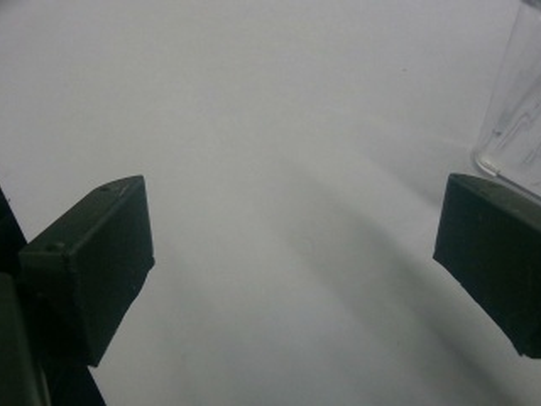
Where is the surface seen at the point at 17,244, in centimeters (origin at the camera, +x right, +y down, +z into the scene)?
(-14.2, 2.3, 20.4)

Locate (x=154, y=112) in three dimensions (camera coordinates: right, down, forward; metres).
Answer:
(-0.064, -0.050, 0.202)

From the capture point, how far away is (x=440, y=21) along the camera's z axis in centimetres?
16.6

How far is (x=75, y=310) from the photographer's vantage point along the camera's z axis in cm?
6.7

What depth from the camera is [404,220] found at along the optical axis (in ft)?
0.45

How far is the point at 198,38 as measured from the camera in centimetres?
21.5

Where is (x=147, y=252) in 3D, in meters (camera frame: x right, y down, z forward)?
(-0.032, 0.013, 0.097)

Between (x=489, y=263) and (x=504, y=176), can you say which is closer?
(x=489, y=263)

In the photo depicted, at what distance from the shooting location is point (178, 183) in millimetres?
177

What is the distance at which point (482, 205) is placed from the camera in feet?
0.27

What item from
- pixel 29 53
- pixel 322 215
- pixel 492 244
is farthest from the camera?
pixel 29 53

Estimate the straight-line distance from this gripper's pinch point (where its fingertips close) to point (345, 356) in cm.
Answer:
5.0

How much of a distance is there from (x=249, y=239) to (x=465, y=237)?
0.09 meters

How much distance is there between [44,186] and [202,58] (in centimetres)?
11.5

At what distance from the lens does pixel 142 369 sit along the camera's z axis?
14.5 centimetres

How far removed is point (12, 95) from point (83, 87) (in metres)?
0.07

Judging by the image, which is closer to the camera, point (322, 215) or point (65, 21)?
point (322, 215)

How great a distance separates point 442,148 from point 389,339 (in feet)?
0.24

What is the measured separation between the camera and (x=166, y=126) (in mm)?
195

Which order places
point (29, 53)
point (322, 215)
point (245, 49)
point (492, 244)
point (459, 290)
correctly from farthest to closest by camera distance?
1. point (29, 53)
2. point (245, 49)
3. point (322, 215)
4. point (459, 290)
5. point (492, 244)

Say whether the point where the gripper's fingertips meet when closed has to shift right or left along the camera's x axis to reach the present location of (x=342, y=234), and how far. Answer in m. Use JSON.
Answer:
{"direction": "right", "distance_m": 0.019}

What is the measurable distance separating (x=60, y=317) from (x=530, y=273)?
0.09 m

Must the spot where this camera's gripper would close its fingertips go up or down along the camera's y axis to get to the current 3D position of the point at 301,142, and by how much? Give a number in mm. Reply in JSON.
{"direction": "up", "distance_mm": 33}

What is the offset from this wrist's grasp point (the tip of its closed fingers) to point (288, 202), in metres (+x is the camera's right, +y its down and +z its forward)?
(-0.001, -0.007, 0.042)

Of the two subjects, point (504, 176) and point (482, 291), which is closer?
point (482, 291)

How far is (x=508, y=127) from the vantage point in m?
0.14

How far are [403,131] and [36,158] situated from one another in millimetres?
207
